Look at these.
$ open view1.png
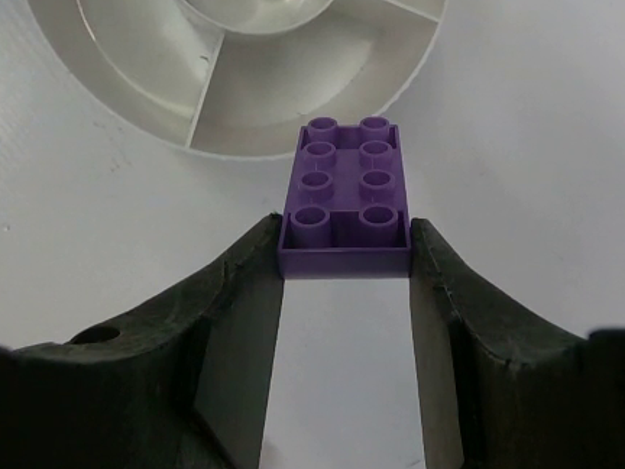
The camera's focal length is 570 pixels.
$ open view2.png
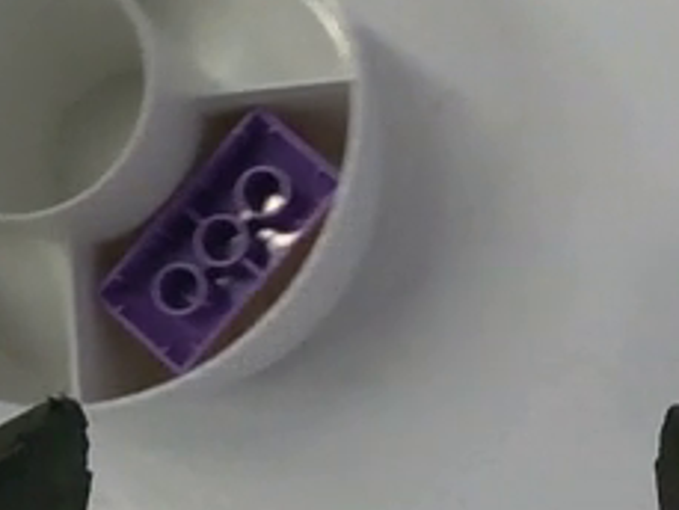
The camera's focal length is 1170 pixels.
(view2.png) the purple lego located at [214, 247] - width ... 3.2 centimetres
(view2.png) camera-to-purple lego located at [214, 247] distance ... 29.9 centimetres
